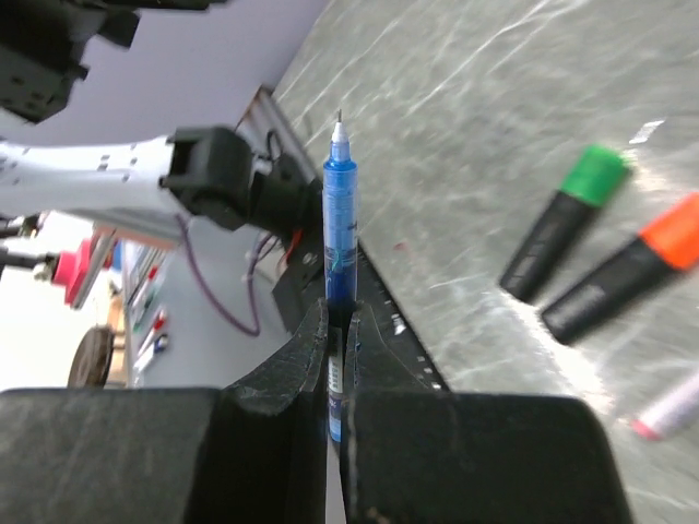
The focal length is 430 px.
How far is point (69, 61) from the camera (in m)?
0.253
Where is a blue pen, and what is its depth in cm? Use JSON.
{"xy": [341, 182], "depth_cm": 11.1}
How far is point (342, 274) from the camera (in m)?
0.126
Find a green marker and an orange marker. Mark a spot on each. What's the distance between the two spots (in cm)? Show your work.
Green marker: pixel (601, 169), depth ≈ 25.0 cm
Orange marker: pixel (663, 250), depth ≈ 21.6 cm
Difference in the image plane ≈ 5.0 cm
Depth difference = 25.0 − 21.6 = 3.4 cm
Straight-line distance = √(difference in the image plane² + depth difference²) = √(5.0² + 3.4²) = 6.0 cm
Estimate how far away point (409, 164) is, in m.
0.395
